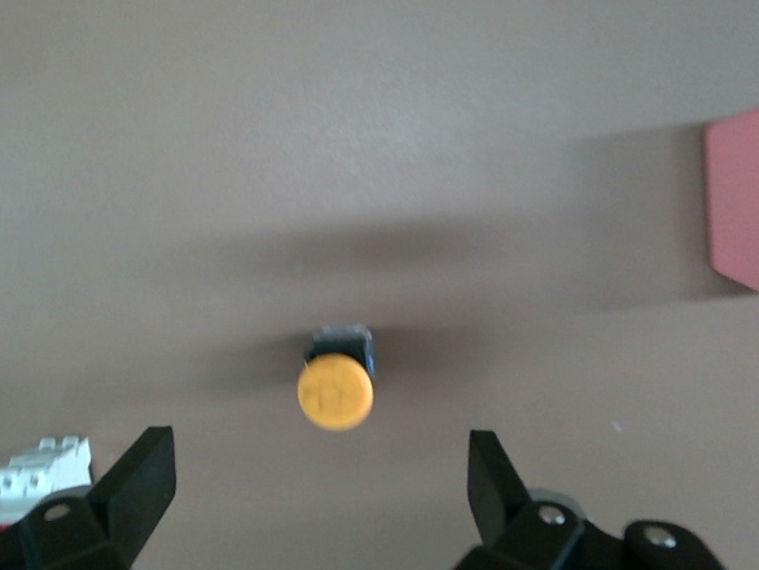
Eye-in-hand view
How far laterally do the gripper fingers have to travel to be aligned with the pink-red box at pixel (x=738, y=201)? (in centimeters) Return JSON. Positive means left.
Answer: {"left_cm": -23}
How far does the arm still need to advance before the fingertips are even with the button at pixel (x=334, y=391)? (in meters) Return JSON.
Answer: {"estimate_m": 0.10}
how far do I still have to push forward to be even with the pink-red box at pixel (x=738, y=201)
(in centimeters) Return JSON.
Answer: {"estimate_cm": 13}
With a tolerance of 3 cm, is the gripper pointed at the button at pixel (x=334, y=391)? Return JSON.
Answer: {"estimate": true}
